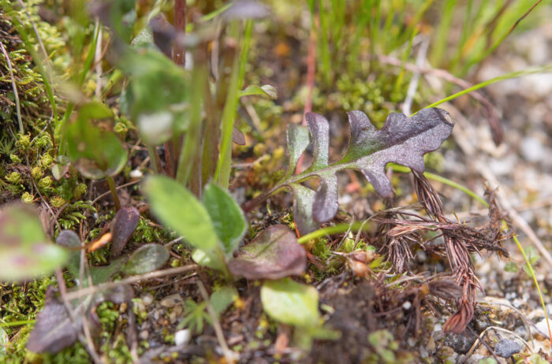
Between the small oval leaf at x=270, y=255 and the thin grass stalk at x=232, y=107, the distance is 2.7cm.
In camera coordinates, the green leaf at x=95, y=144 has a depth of 9.9cm.
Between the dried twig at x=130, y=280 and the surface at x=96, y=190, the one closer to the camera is the dried twig at x=130, y=280.
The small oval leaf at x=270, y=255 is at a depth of 10.2cm.
